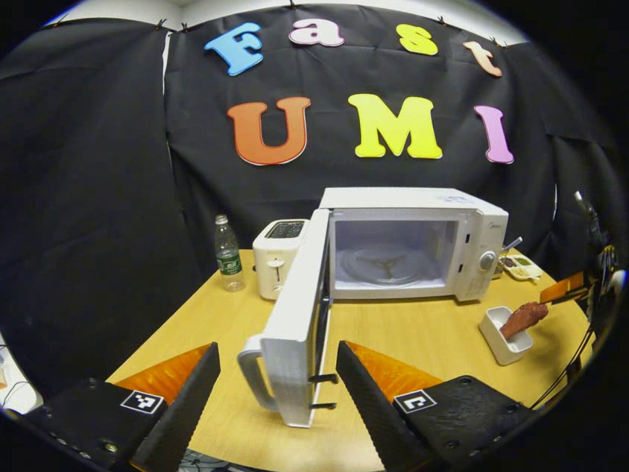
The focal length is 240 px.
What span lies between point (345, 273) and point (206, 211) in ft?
2.00

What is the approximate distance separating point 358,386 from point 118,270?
842mm

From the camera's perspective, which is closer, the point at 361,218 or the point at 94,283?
the point at 361,218

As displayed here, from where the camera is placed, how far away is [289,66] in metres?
0.70

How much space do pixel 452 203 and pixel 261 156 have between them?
65.3cm

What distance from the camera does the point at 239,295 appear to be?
560 mm

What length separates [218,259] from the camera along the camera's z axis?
21.46 inches

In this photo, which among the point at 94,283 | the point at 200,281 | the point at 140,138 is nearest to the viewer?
the point at 94,283

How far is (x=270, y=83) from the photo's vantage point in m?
0.72

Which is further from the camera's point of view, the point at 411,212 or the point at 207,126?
the point at 207,126

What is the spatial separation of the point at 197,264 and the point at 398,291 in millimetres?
786

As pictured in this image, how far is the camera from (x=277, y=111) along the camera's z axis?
760 millimetres

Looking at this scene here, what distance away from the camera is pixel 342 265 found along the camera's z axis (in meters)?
0.62

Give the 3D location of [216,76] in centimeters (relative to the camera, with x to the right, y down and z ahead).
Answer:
(-35.9, -73.0, 68.5)

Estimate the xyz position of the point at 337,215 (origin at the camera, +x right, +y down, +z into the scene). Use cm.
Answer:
(4.3, -4.2, 44.0)

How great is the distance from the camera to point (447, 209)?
420 mm

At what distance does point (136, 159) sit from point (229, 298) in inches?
24.58

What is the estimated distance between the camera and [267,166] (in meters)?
0.82

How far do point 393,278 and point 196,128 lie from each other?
87.0 cm

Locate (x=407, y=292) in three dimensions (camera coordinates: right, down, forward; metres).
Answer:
(0.214, 0.143, 0.500)

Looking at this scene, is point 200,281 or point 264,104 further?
point 200,281

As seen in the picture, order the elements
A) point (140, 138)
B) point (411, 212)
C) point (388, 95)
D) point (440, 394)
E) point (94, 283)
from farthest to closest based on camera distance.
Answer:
point (388, 95) → point (140, 138) → point (94, 283) → point (411, 212) → point (440, 394)

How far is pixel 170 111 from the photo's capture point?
0.67m
